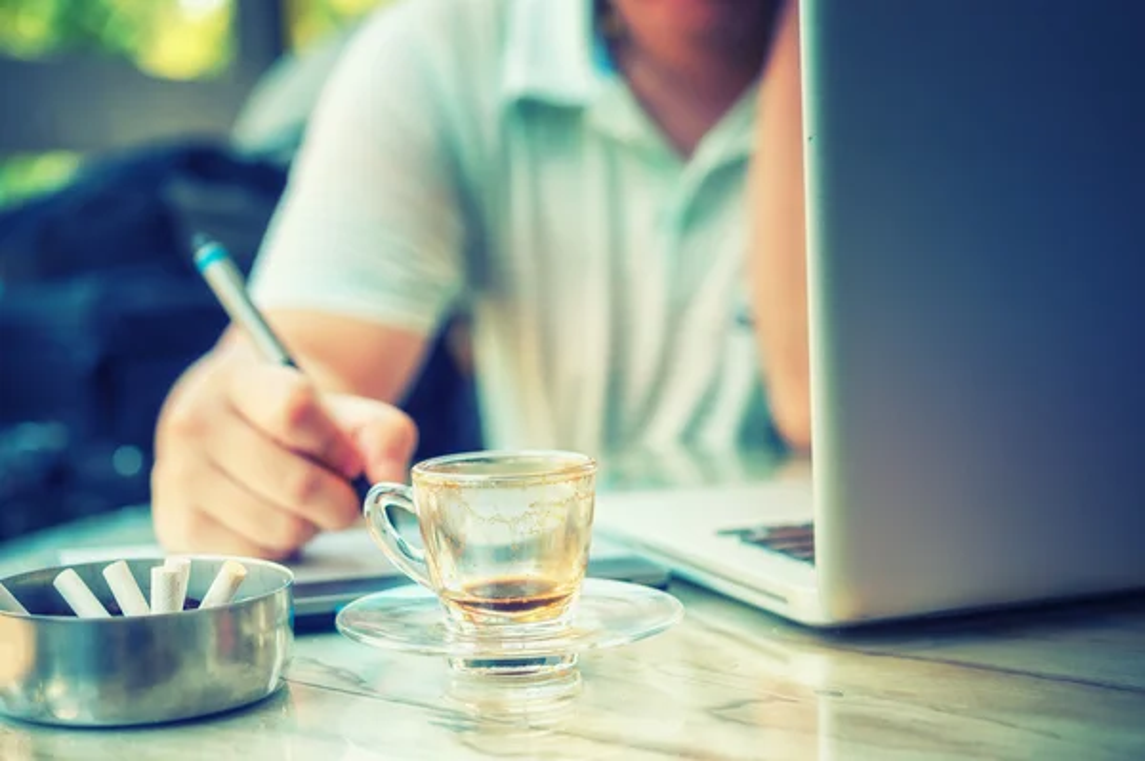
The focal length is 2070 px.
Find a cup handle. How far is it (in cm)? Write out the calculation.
Position in the image: (390, 531)
Endpoints: (376, 485), (428, 588)
Apparent size = √((428 - 376)² + (588 - 485)²) = 115 px
Physical size ≈ 3.9 cm
Distance = focal length × physical size / apparent size = 2070 × 3.9 / 115 = 70.2 cm
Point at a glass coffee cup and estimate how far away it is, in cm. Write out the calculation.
Position in the image: (495, 536)
Endpoints: (365, 515), (588, 550)
Apparent size = √((588 - 365)² + (550 - 515)²) = 226 px
Physical size ≈ 7.2 cm
Distance = focal length × physical size / apparent size = 2070 × 7.2 / 226 = 65.9 cm
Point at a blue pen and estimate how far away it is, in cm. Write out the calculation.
Position in the image: (247, 311)
Endpoints: (195, 237), (365, 496)
Apparent size = √((365 - 195)² + (496 - 237)²) = 310 px
Physical size ≈ 12.8 cm
Distance = focal length × physical size / apparent size = 2070 × 12.8 / 310 = 85.5 cm
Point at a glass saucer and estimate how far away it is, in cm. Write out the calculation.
Position in the image: (571, 639)
Endpoints: (338, 628), (682, 617)
Apparent size = √((682 - 338)² + (628 - 617)²) = 344 px
Physical size ≈ 11.2 cm
Distance = focal length × physical size / apparent size = 2070 × 11.2 / 344 = 67.4 cm
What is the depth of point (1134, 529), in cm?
72.5
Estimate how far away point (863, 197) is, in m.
0.664
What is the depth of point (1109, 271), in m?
0.712
